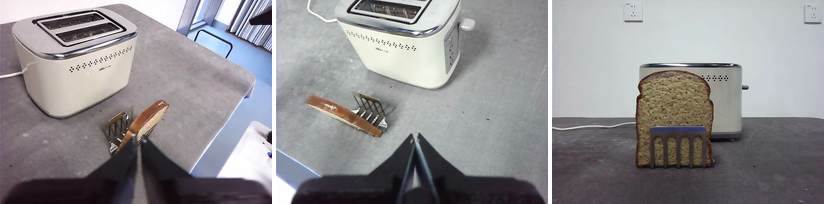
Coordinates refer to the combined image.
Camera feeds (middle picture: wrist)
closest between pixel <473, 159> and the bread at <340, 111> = bread at <340, 111>
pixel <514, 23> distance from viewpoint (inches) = 21.1
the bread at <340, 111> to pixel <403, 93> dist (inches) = 8.0
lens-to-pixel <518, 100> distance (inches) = 16.5
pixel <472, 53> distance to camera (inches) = 20.1
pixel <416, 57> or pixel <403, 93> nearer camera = pixel <416, 57>
